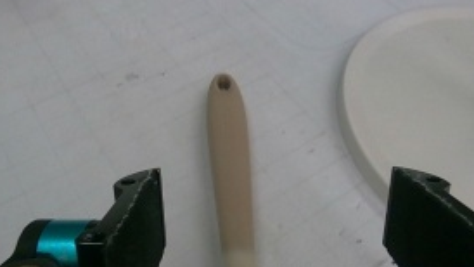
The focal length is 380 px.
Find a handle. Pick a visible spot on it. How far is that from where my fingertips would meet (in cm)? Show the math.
Where the fingertips would meet: pixel (266, 201), depth ≈ 11.2 cm
Handle: pixel (234, 207), depth ≈ 19.4 cm
Ahead = object depth − fingertip depth = 19.4 − 11.2 = 8.2 cm
Right of the fingertips ≈ -1.0 cm
Down from the fingertips ≈ 0.8 cm
Straight-line distance = √(ahead² + right² + down²) = √(8.2² + (-1.0)² + 0.8²) = 8.3 cm
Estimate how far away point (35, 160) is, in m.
0.213
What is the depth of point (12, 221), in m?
0.194
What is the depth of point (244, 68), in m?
0.256
